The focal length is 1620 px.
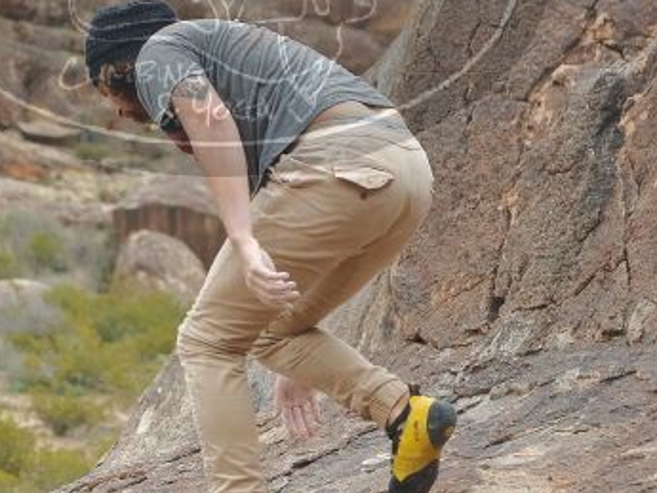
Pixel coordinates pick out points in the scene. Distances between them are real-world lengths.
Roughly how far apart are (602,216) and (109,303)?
12516 mm

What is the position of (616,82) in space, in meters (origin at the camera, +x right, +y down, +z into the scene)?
(0.83, -0.47, 4.73)

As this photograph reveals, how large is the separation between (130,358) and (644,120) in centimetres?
1082

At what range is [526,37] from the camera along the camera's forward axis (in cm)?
512

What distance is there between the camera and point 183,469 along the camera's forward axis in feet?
14.9

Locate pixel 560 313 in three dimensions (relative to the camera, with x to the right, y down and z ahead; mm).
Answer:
(616, 176, 4373)

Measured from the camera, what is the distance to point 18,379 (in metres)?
13.9

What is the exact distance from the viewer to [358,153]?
3.20 meters

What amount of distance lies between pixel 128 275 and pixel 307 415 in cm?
1417

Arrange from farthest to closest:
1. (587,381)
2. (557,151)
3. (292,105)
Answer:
(557,151) > (587,381) > (292,105)

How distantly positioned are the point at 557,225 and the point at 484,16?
1011mm

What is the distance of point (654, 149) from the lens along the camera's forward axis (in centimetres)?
432

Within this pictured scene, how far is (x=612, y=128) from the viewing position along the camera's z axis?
15.1 ft

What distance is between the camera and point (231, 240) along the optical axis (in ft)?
10.2

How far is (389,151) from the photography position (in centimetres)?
323

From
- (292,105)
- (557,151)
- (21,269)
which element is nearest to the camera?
(292,105)

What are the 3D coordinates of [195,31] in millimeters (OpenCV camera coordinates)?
(-273, -441, 3295)

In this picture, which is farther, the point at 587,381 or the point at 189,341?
the point at 587,381

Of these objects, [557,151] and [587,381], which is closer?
[587,381]

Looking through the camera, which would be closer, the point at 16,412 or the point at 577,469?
the point at 577,469

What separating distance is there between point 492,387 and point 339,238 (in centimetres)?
118

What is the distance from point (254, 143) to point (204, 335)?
403 mm

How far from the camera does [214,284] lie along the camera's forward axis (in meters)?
3.23
